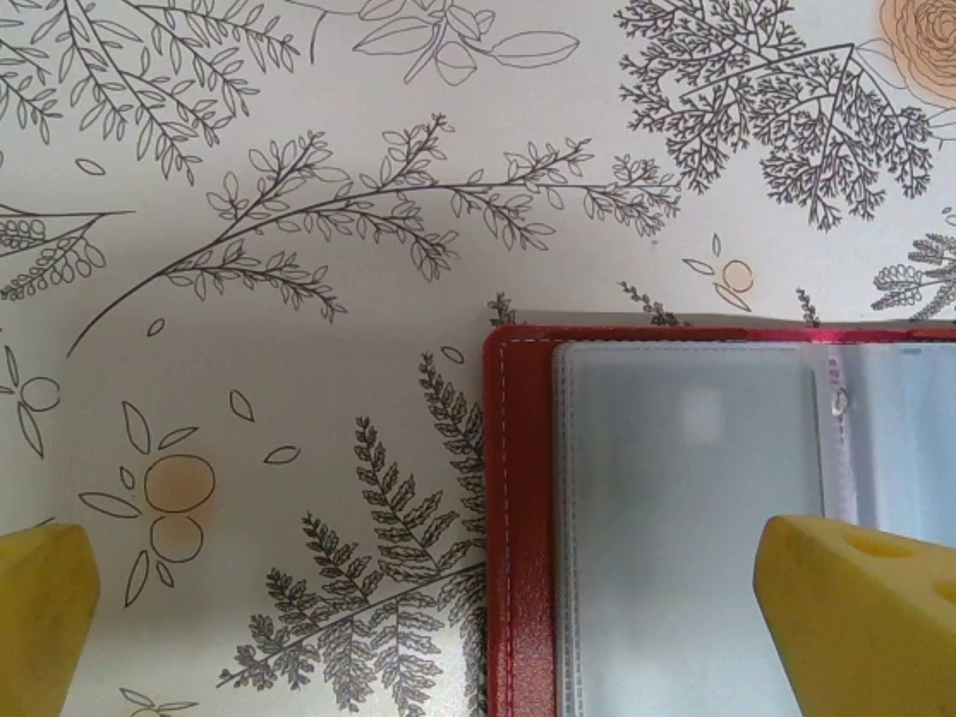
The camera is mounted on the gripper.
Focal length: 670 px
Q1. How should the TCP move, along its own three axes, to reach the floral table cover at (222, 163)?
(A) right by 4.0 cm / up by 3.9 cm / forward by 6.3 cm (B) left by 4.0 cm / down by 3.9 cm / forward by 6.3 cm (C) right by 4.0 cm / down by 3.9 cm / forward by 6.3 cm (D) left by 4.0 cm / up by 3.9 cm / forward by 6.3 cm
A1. (D) left by 4.0 cm / up by 3.9 cm / forward by 6.3 cm

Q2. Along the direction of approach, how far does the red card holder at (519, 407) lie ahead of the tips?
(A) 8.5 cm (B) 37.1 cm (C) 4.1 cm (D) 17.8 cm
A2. (C) 4.1 cm

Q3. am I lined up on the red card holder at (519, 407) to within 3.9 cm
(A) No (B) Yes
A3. (B) Yes

